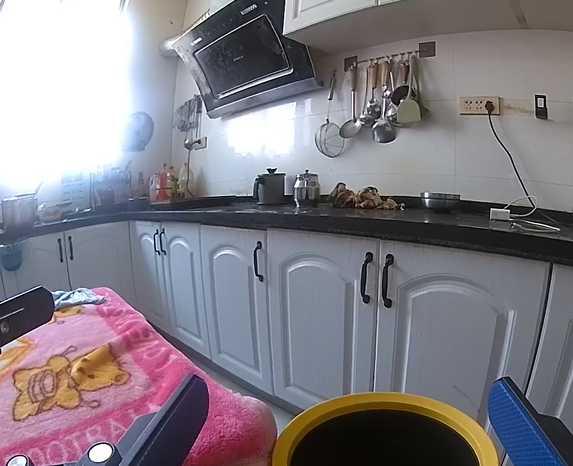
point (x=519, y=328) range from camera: 56.2 cm.
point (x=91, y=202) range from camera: 217.4 cm.
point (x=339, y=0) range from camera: 109.8 cm.
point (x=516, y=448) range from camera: 7.6 cm.
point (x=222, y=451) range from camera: 30.5 cm.
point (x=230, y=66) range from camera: 177.0 cm.
